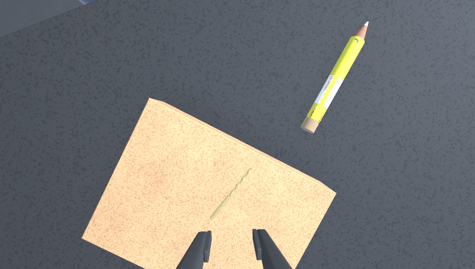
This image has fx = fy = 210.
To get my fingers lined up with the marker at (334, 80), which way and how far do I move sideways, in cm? 10.8cm to the right
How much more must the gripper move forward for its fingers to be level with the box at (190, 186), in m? 0.081m
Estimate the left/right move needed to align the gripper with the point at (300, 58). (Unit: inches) 3.0in to the right
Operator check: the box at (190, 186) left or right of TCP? left
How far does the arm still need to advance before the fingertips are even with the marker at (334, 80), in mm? 105mm
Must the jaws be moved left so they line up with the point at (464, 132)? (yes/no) no
